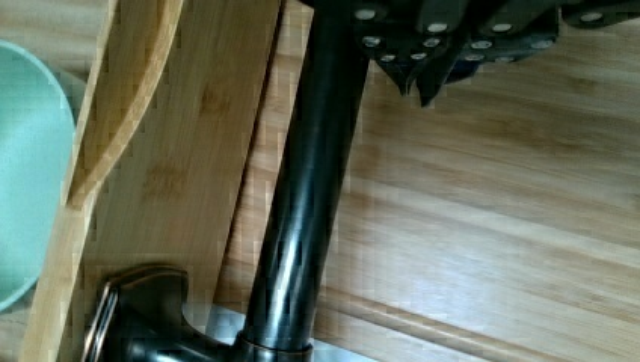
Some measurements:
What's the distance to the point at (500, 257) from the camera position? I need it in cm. 20.1 cm
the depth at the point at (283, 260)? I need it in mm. 142 mm
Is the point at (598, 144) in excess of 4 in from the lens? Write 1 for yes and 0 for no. 1
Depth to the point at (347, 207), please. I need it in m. 0.215 m
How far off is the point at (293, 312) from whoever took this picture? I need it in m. 0.143 m
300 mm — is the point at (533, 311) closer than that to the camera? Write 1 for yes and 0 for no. 1
